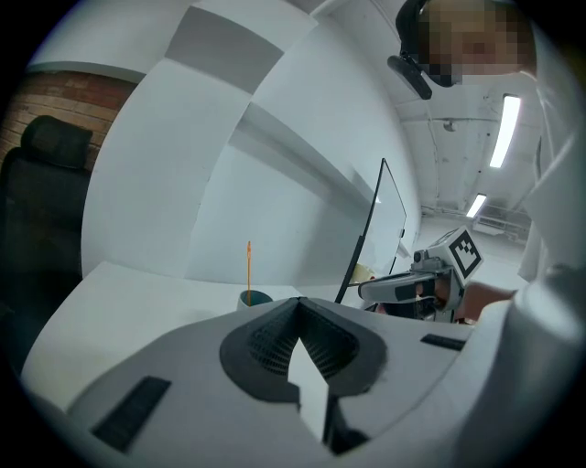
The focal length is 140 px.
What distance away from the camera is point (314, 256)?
1.025 m

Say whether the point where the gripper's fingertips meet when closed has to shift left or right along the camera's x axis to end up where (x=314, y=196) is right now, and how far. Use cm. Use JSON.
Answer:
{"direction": "right", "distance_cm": 12.3}

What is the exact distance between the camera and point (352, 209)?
1.204 m

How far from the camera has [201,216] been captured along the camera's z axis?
54.5cm

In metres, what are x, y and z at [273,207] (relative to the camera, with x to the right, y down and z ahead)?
(-0.119, -0.138, 0.746)

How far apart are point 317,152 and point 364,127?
2.144 feet

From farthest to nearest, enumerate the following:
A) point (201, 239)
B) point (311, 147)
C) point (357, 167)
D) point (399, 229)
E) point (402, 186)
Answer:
point (402, 186), point (399, 229), point (357, 167), point (311, 147), point (201, 239)

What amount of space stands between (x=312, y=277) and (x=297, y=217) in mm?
523

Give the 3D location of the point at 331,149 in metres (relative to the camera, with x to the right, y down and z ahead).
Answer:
(0.211, -0.474, 0.708)

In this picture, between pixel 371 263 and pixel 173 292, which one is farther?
pixel 371 263

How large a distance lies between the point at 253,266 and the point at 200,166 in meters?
0.561

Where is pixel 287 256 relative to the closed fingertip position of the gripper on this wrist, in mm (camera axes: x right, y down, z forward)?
(-53, 105, 769)

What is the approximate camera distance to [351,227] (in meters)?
1.243

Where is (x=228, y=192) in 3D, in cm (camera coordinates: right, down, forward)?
(-30.9, -18.5, 59.4)

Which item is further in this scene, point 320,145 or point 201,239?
point 320,145

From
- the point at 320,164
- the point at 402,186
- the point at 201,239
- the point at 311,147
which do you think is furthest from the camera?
the point at 402,186

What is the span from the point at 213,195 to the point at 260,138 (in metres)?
0.370

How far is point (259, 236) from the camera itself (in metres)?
0.734

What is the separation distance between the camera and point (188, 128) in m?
0.306

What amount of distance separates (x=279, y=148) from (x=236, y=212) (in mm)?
419

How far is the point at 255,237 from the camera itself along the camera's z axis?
0.724m

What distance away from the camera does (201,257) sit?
0.577m

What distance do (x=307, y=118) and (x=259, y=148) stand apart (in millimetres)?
285

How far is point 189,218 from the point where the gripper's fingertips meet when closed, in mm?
445

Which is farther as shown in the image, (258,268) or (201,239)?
(258,268)

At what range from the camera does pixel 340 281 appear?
134.6cm

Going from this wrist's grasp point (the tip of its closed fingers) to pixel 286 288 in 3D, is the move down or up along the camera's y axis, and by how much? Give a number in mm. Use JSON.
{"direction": "down", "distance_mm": 231}
